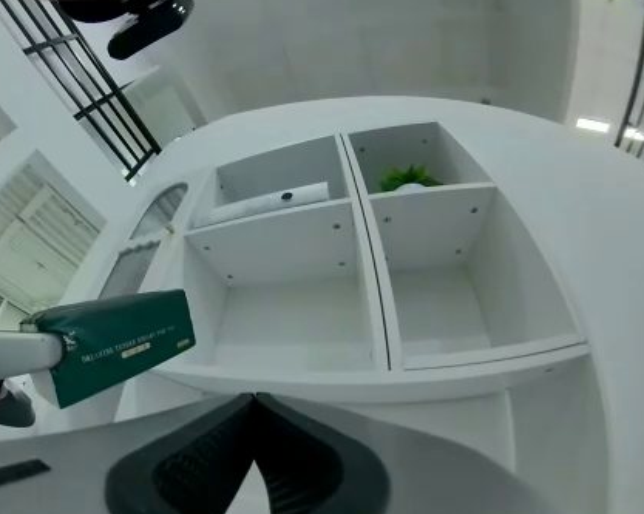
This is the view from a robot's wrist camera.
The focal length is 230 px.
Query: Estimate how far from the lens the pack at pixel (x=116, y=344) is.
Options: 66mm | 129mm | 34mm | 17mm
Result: 129mm
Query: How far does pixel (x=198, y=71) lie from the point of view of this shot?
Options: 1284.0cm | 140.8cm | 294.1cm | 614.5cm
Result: 294.1cm
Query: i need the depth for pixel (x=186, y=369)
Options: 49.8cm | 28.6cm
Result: 28.6cm
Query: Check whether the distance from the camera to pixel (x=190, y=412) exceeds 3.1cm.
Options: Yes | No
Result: Yes
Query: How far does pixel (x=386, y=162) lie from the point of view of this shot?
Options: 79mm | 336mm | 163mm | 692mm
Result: 692mm
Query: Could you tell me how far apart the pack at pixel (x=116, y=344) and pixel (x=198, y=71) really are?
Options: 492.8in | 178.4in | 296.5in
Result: 178.4in
